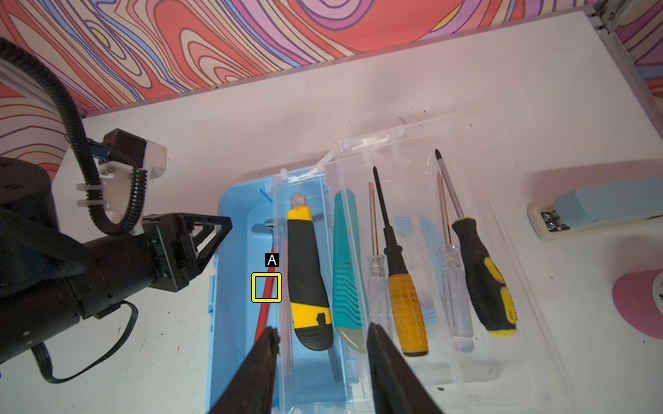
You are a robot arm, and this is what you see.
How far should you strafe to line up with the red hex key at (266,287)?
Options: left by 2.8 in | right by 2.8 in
left by 2.8 in

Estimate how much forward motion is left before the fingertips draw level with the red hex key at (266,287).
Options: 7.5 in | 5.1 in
7.5 in

